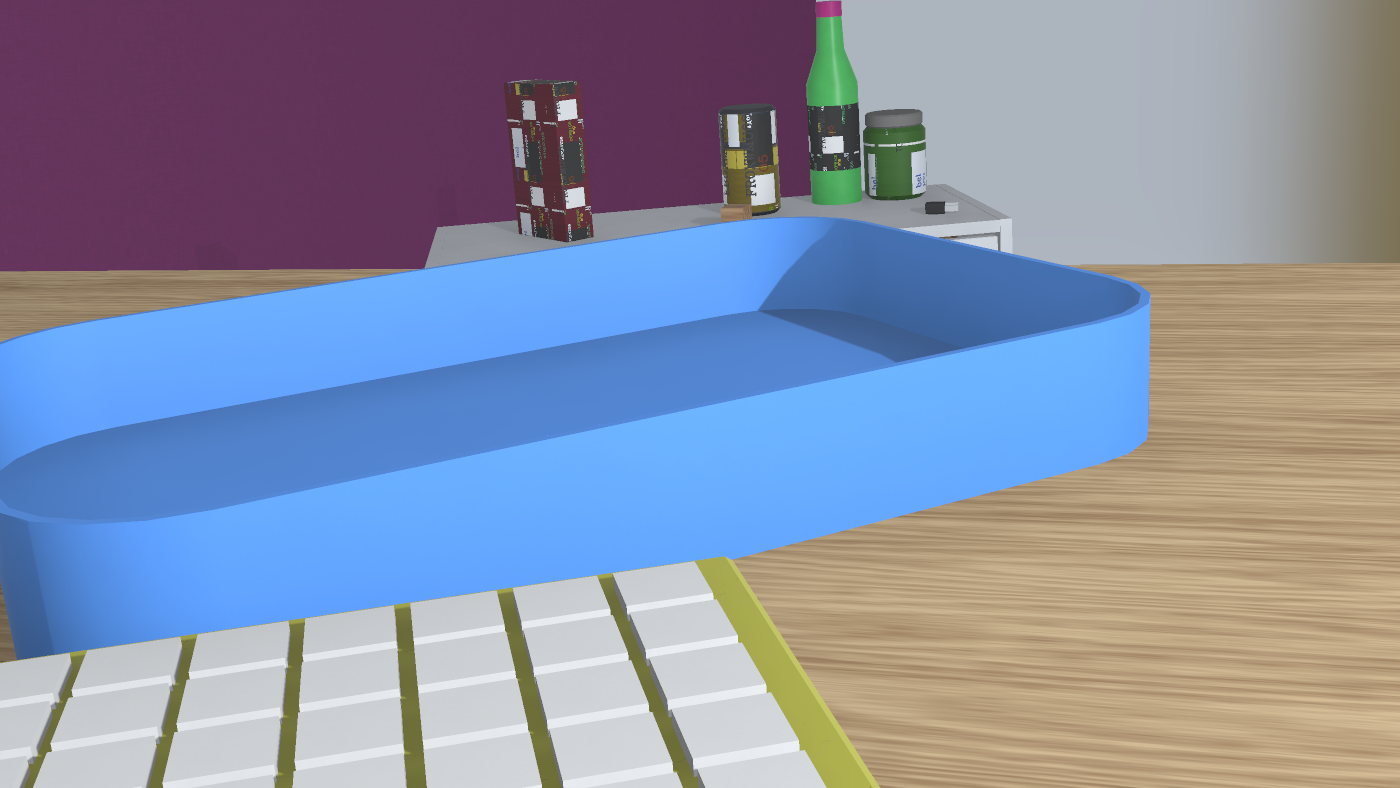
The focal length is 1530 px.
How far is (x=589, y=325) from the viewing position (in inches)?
20.76

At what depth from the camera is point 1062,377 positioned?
1.211 feet

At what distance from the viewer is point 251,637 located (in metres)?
0.273

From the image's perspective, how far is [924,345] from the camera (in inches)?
19.33

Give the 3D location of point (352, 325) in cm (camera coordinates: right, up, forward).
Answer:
(-11.1, 2.2, 49.0)

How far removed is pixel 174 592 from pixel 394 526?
4.2 centimetres

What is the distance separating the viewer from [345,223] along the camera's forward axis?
394.4 cm

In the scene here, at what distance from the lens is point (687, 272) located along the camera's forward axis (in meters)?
0.540

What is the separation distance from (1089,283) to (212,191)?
3.473m

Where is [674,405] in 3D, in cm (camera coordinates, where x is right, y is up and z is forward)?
(-0.7, -0.3, 44.5)

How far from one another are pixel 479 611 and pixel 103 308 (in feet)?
1.446

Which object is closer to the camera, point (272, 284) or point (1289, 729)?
point (1289, 729)

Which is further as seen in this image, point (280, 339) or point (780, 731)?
point (280, 339)

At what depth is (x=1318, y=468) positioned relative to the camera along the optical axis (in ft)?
1.205

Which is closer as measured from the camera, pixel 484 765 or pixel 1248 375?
pixel 484 765

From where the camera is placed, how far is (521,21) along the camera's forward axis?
4.340 metres

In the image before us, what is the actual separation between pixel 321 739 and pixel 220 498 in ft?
0.564

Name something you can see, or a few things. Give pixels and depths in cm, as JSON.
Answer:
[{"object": "tray", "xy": [532, 376], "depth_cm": 48.7}]
